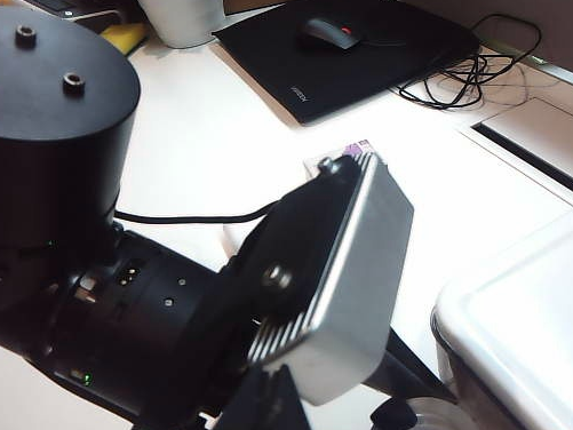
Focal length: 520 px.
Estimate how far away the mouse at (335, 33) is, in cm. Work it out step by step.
Actual size ≈ 9.2 cm
Opposite edges: (299, 29), (360, 36)
Size in pixels = √((360 - 299)² + (36 - 29)²) = 61 px
Depth = focal length · actual size / size in pixels = 520 · 9.2 / 61 = 78.4 cm
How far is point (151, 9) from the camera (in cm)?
88.5
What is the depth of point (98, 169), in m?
0.157
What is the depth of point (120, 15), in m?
1.003
